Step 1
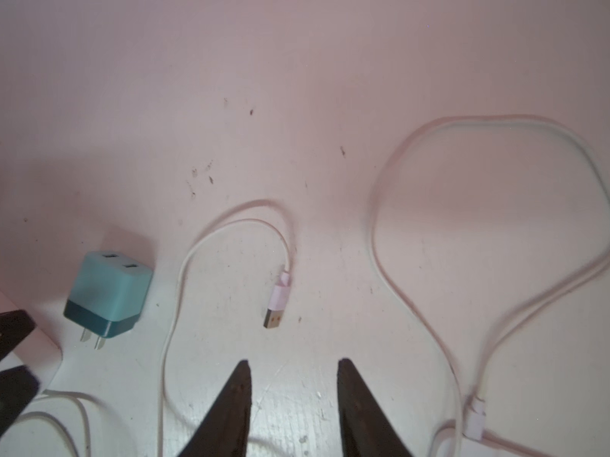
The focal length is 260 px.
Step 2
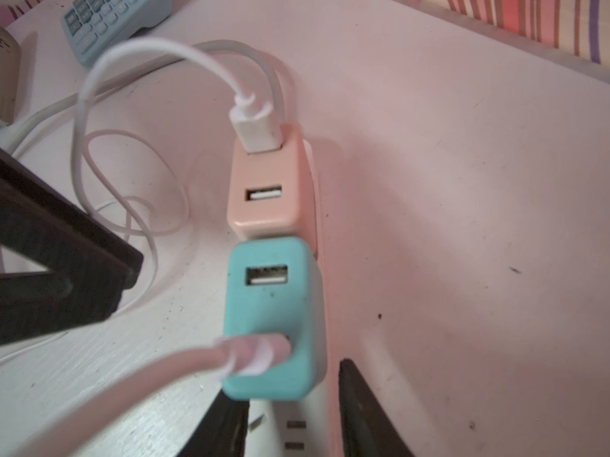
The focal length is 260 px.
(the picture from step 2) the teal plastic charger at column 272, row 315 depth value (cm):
7.6
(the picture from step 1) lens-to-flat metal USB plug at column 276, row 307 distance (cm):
16.8
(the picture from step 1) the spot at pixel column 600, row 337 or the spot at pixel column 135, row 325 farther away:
spot at pixel column 135, row 325
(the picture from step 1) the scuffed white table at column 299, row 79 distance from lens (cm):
18.3
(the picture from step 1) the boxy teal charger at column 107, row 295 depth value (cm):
16.9
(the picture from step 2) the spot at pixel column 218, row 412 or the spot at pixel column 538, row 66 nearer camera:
spot at pixel column 218, row 412
